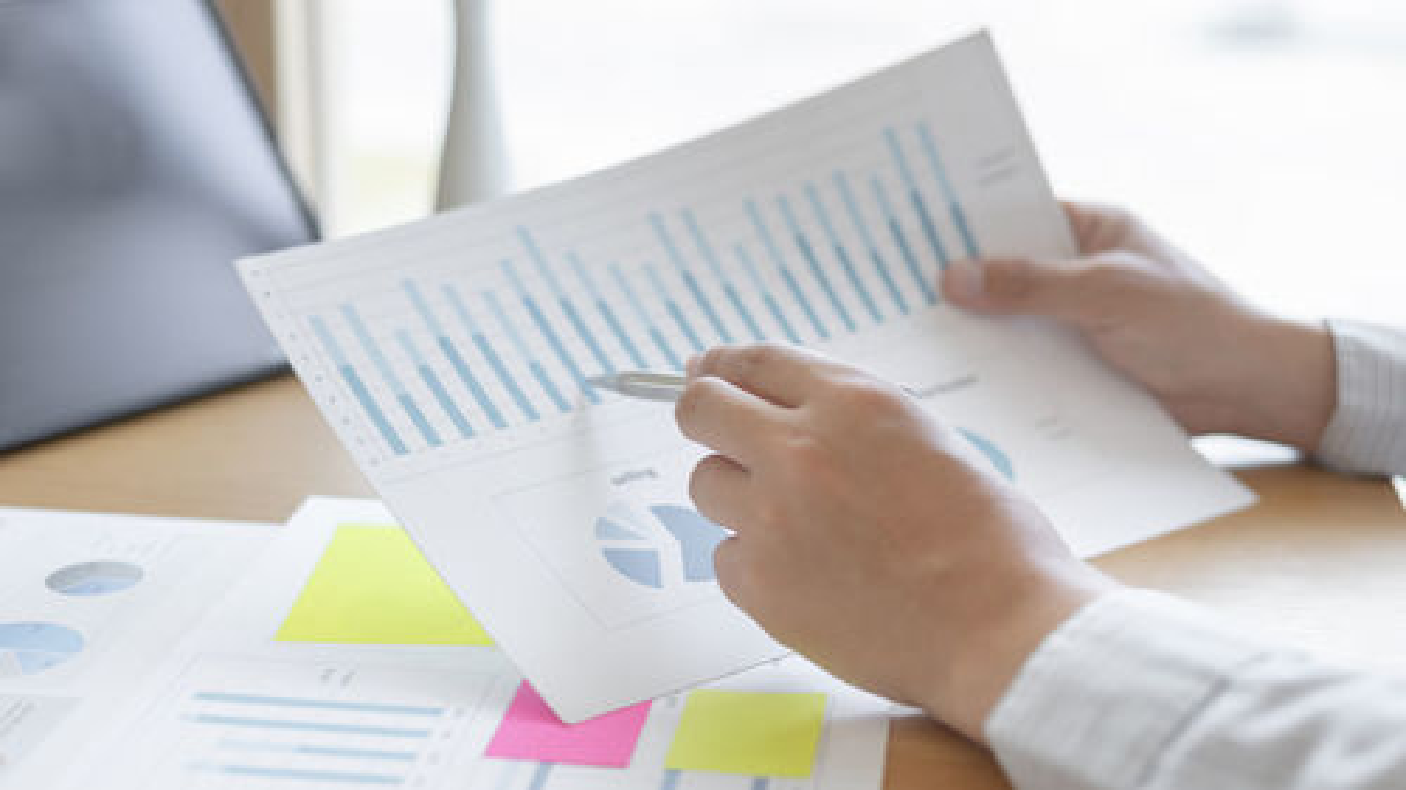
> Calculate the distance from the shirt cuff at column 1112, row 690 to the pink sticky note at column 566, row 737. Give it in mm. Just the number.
192
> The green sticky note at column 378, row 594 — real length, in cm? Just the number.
7.5
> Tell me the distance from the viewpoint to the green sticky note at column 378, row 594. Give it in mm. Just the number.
891
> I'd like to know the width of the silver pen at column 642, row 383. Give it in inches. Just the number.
0.4
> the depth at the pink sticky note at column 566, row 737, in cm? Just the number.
80.0
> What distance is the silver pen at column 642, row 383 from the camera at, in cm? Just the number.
90.1
